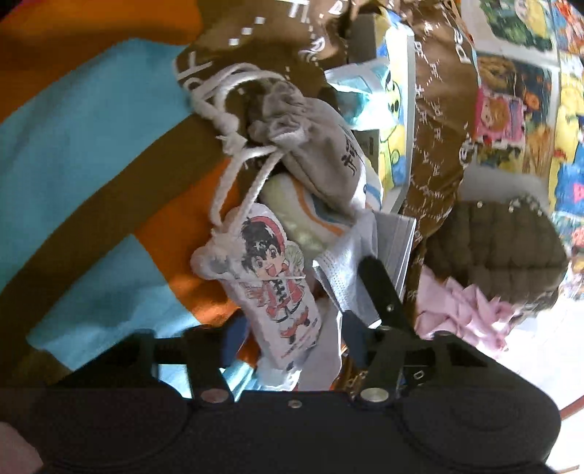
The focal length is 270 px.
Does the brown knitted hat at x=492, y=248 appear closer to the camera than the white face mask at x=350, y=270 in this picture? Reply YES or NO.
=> NO
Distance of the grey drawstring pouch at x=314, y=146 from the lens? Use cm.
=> 15.6 cm
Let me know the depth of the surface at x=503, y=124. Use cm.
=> 79.0 cm
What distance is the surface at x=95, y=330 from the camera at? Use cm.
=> 8.0 cm
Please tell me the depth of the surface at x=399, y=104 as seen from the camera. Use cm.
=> 44.4 cm
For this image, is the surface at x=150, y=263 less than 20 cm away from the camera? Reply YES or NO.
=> YES
